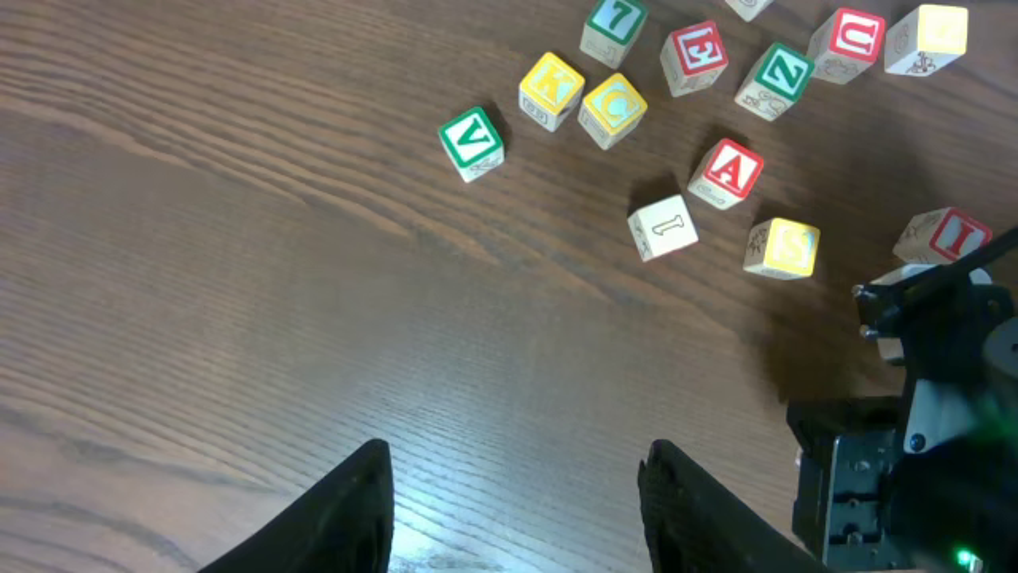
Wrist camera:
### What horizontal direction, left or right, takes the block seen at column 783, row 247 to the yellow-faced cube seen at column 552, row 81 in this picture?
left

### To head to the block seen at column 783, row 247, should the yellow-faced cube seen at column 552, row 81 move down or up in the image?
down

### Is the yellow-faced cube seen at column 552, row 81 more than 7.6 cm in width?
no

